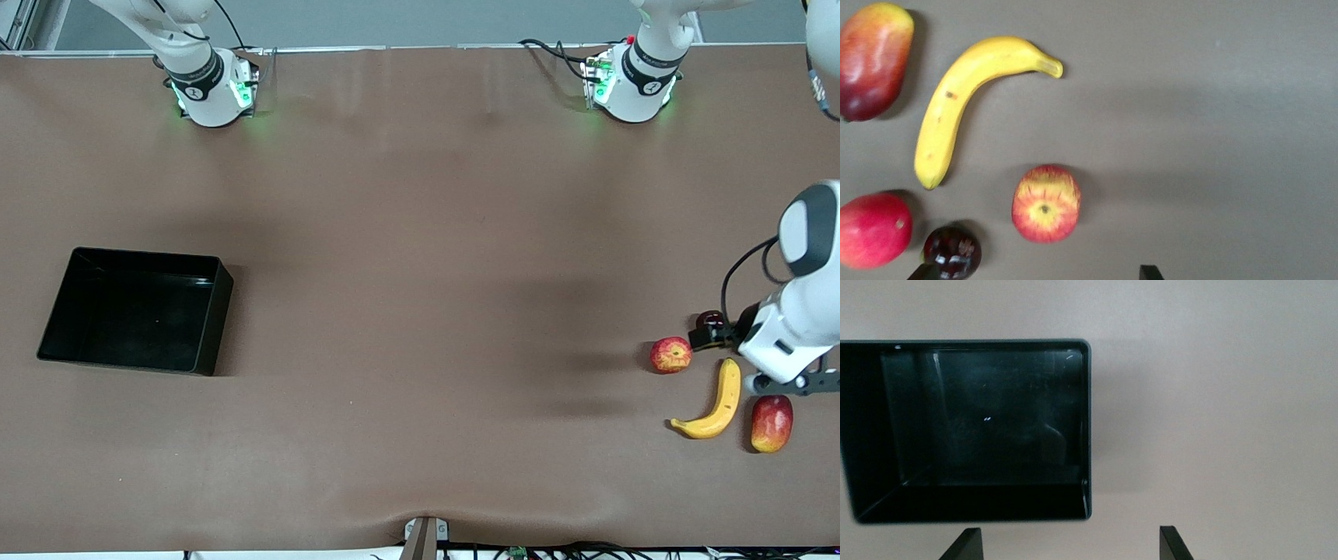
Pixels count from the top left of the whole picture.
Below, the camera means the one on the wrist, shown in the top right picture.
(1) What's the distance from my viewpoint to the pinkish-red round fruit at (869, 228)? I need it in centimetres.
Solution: 32.5 centimetres
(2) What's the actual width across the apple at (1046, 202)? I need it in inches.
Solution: 2.5 inches
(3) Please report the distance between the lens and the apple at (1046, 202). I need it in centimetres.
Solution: 31.2 centimetres
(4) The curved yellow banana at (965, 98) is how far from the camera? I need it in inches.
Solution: 12.9 inches
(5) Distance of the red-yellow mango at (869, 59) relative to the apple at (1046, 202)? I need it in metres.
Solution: 0.207 metres
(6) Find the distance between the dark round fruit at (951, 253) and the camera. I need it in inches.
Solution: 13.4 inches
